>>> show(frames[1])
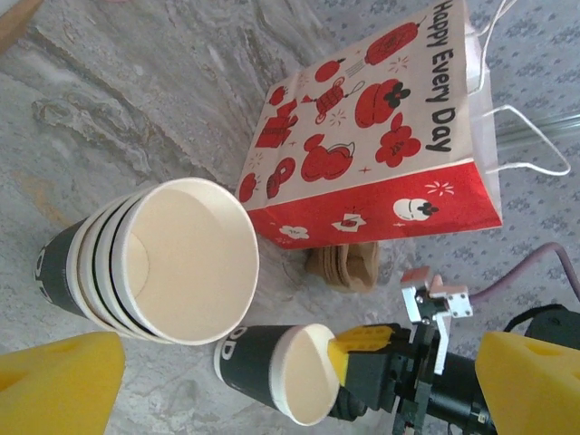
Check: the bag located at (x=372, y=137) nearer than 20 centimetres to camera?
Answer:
no
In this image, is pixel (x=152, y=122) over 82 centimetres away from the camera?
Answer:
no
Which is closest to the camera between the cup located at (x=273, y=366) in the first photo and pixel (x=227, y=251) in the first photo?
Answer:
pixel (x=227, y=251) in the first photo
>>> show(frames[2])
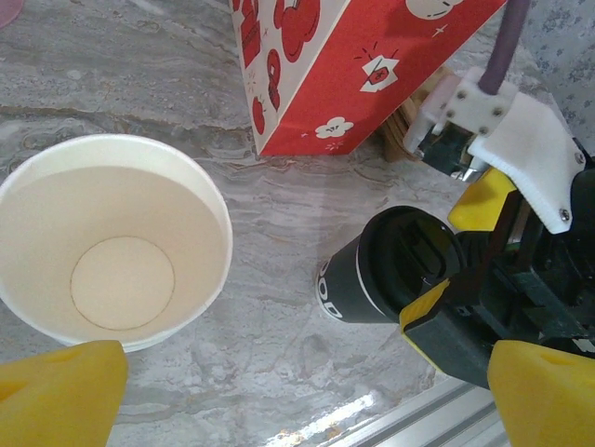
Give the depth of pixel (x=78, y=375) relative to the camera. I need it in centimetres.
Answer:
roughly 7.6 centimetres
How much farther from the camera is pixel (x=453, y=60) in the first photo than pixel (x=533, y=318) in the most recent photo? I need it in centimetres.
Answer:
15.1 centimetres
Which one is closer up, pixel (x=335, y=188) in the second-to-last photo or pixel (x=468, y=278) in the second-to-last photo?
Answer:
pixel (x=335, y=188) in the second-to-last photo
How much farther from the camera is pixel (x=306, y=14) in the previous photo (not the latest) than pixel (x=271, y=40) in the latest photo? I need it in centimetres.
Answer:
30.9 centimetres
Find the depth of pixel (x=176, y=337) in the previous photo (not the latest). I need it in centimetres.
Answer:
roughly 17.4 centimetres
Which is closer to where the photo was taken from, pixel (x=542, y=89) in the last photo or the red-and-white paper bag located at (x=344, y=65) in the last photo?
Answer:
the red-and-white paper bag located at (x=344, y=65) in the last photo
